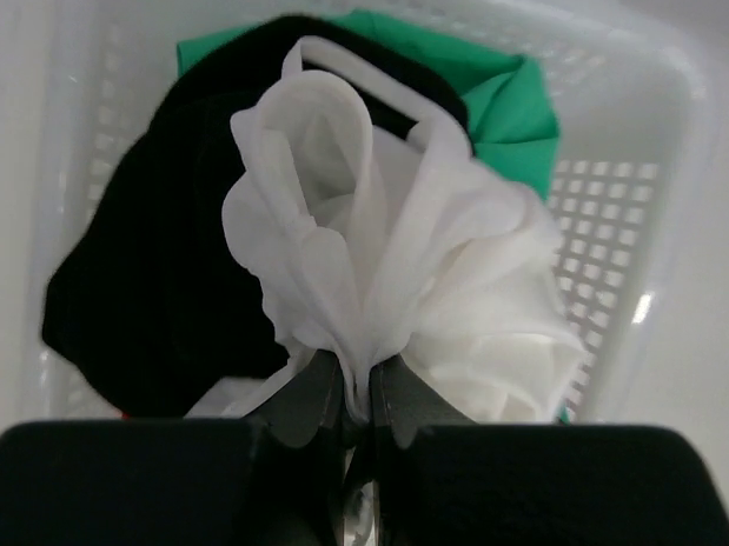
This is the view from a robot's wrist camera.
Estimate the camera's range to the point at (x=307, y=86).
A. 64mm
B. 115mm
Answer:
B.
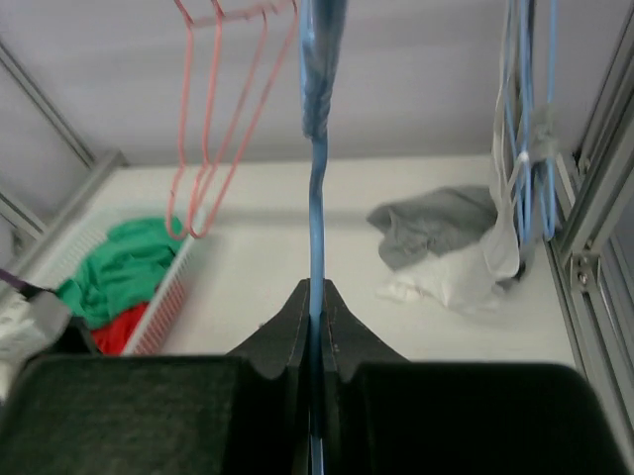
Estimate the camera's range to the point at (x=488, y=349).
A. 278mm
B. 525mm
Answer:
B.
